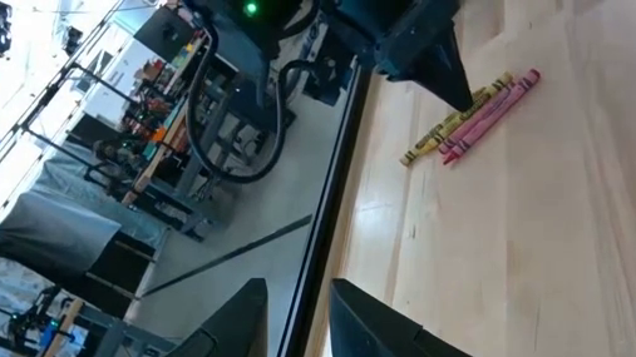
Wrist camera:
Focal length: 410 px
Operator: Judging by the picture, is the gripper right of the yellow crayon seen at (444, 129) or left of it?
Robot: Left
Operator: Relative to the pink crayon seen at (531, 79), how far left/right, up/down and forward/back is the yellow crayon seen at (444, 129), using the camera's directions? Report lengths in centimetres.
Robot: Left 4.2 centimetres, down 2.5 centimetres, forward 5.6 centimetres
